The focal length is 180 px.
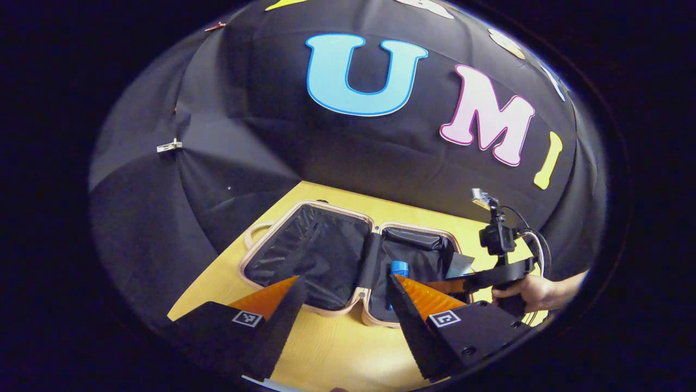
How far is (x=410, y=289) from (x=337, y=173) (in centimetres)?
50.7

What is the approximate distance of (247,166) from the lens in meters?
0.567

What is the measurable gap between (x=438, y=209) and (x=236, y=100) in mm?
853

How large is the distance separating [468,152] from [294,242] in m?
0.561

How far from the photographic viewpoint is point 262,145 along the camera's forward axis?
1.771ft

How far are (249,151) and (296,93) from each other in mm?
296

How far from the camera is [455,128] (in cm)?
37.7

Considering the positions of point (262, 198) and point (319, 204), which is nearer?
point (319, 204)

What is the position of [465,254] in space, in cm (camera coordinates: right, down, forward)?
(39.2, 20.2, 45.0)

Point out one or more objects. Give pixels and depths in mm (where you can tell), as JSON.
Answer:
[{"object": "metal clip", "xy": [170, 146]}, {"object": "pale tube", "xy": [460, 265]}, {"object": "yellow table", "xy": [326, 348]}, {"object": "blue-capped bottle", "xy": [400, 268], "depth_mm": 340}, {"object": "suitcase", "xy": [330, 210], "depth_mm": 464}]

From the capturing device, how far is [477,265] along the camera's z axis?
412 mm

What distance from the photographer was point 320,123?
45.4 centimetres

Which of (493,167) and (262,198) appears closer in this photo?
(493,167)

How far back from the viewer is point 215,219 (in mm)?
533

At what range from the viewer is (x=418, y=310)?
82mm

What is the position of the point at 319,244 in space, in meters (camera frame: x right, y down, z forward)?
(-0.062, 0.113, 0.377)

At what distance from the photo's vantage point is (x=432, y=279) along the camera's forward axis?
33.9cm

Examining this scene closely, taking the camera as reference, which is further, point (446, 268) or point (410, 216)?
point (410, 216)
